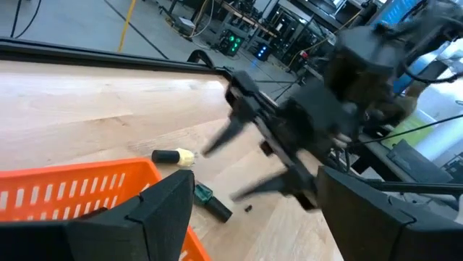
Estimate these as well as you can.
The gripper lines up with the yellow nail polish bottle at (173, 156) by moving to the left.
Gripper direction (vertical, image) to get closer to the green nail polish bottle at (210, 201): down.
Increasing the gripper's distance from the green nail polish bottle at (210, 201) requires a lateral move to the right.
